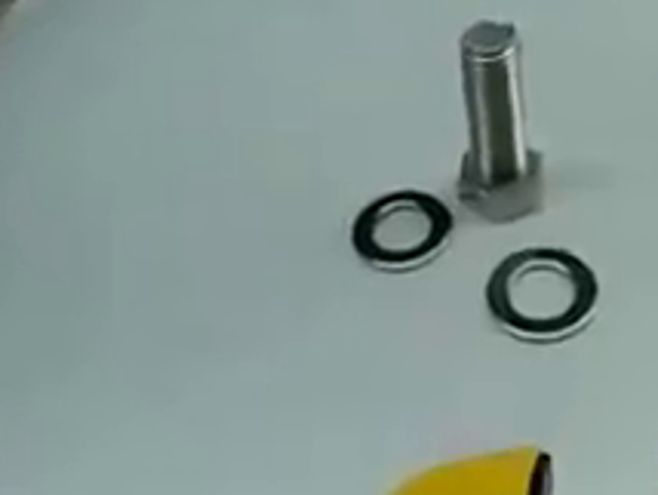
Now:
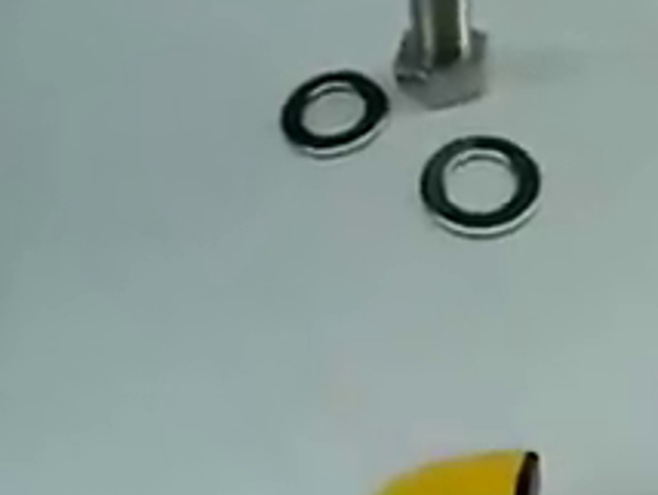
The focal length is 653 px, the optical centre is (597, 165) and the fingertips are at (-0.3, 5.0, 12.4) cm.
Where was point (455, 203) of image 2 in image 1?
[518, 311]
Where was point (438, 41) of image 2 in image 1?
[495, 162]
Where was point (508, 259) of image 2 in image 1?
[572, 360]
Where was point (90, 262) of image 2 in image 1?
[168, 366]
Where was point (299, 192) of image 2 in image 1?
[369, 304]
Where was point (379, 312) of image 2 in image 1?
[451, 412]
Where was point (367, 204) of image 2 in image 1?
[435, 314]
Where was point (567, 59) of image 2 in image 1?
[614, 169]
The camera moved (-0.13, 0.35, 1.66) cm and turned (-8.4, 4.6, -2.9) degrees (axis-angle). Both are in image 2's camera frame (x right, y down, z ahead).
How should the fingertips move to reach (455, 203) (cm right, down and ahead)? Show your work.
In image 1: (518, 311)
Lens distortion: small
With the camera's turn undone = (518, 311) rotated by (8.4, -4.6, 2.9) degrees = (462, 209)
Parallax in x = 462 - 455 = 7 px, too small to triangulate
Depth by eye ≈ 19.4 cm
Right of the camera = (x - centre x) * depth / focal length = (455 - 597) * 19.4 / 653 = -4.2 cm
Down from the camera = (y - centre y) * depth / focal length = (203 - 165) * 19.4 / 653 = 1.1 cm
Offset = (right, down, depth) - fingertips = (-4.2, 1.1, 19.4) - (-0.3, 5.0, 12.4) = (-3.9, -3.9, 7.0) cm
If I closed now, would that point be between the fingertips? no
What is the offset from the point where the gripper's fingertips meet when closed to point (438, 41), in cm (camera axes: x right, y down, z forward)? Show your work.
In image 1: (495, 162)
Lens distortion: too large to triangulate
Depth by eye ≈ 20.1 cm
Right of the camera ≈ -5.1 cm
Down from the camera ≈ -4.0 cm
Offset = (right, down, depth) - fingertips = (-5.1, -4.0, 20.1) - (-0.3, 5.0, 12.4) = (-4.8, -9.0, 7.7) cm
If I closed now, would that point be between the fingertips? no
